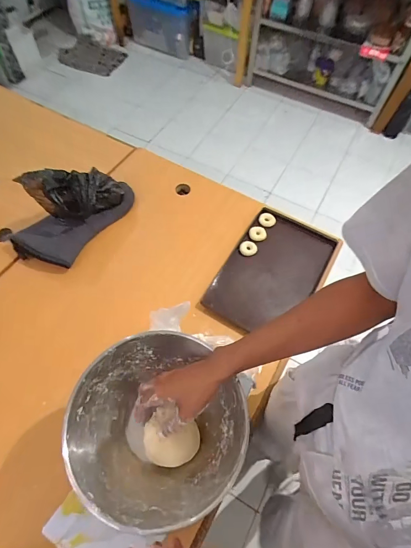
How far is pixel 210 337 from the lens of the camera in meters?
0.746

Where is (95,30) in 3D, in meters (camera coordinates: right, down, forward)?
(-0.780, -1.726, 2.307)

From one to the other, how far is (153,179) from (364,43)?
191.1cm

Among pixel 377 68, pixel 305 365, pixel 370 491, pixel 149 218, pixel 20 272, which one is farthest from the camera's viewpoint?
pixel 377 68

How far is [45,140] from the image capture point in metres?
1.055

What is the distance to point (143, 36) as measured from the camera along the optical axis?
234.6cm

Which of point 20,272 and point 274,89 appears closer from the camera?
point 20,272

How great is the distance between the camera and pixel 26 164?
107.0 centimetres

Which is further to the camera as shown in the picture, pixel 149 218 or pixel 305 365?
pixel 149 218

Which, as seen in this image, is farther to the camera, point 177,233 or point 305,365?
point 177,233

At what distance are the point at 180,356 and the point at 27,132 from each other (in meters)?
0.912

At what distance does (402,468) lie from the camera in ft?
1.027

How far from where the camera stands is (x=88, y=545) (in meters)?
0.483

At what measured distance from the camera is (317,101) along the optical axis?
218.4cm

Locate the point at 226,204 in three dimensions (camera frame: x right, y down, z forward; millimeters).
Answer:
(64, -215, 1010)

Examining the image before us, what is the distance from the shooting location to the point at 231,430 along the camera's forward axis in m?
0.512

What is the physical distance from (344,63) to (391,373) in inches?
95.12

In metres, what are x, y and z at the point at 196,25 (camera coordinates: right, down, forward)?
(-0.057, -1.652, 2.164)

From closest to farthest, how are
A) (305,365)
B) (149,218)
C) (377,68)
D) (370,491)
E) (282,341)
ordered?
(370,491) → (282,341) → (305,365) → (149,218) → (377,68)

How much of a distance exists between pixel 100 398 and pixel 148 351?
0.109 meters

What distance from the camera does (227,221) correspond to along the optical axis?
3.357ft

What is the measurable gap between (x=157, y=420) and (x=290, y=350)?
245mm

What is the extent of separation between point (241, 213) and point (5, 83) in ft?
7.036
